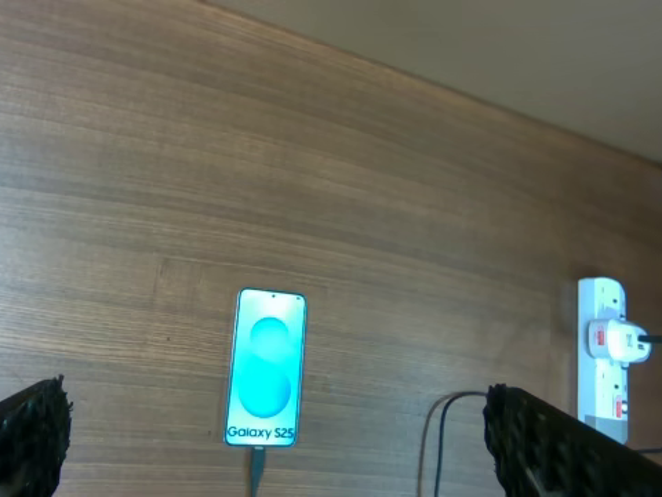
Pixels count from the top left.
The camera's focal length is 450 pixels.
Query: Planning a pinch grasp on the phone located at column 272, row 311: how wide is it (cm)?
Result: about 7 centimetres
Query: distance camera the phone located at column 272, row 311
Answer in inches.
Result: about 17 inches
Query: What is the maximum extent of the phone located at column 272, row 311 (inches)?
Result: about 6 inches
